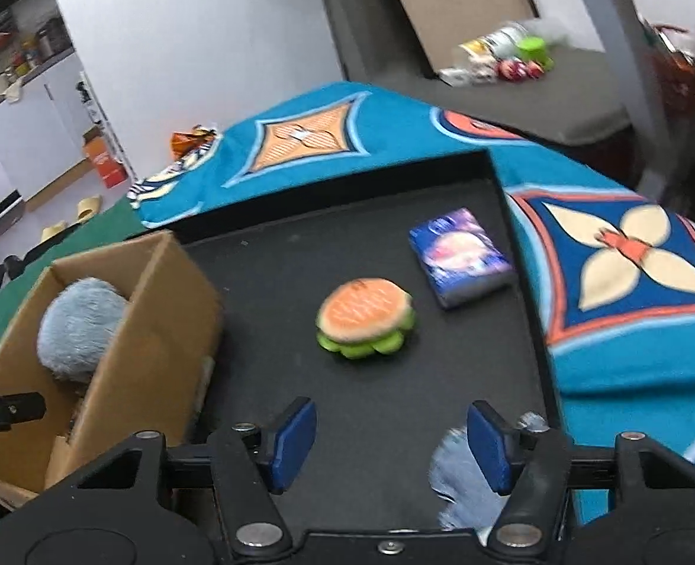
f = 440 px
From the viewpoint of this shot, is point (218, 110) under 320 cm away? Yes.
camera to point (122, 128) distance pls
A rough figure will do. Roughly 137 cm.
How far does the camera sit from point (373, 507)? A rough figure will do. It's about 21 cm away.
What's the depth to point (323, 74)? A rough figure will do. Roughly 161 cm from the viewpoint.
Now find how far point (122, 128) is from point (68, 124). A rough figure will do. ~111 cm
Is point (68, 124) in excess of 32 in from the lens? Yes.
